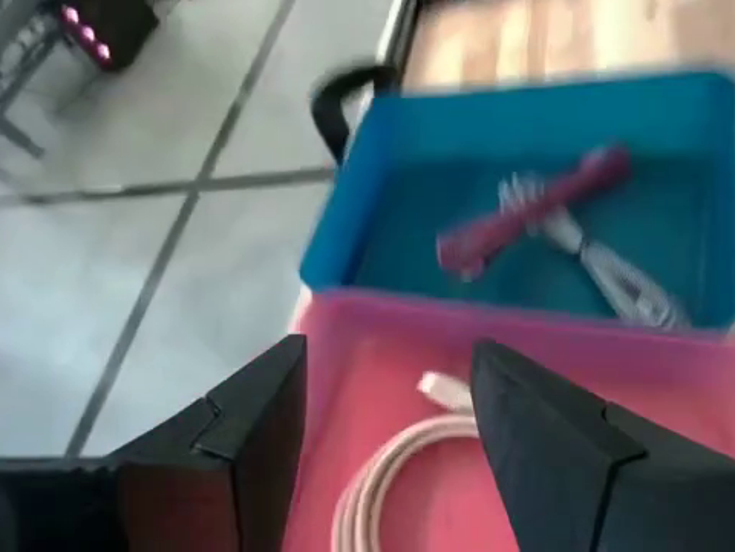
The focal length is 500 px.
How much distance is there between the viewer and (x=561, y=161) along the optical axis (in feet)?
1.333

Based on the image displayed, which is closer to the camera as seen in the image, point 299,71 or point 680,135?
point 680,135

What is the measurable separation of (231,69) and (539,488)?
2928 mm

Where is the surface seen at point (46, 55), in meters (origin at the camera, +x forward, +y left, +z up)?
(3.194, 2.124, 1.454)

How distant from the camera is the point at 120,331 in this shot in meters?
1.903

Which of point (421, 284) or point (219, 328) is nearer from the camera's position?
point (421, 284)

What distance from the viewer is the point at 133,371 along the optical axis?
69.45 inches

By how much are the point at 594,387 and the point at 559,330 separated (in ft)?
0.193

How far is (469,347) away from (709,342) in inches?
5.22

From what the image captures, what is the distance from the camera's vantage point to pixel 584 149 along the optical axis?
15.64 inches

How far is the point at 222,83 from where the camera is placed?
2620 millimetres

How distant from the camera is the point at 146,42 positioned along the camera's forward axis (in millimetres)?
3169

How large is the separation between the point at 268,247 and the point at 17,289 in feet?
4.619

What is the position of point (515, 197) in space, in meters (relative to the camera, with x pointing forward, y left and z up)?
(0.397, -0.117, 0.062)

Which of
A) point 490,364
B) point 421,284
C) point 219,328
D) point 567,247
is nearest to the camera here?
point 490,364

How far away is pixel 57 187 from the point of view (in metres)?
2.704

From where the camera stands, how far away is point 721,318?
0.259m

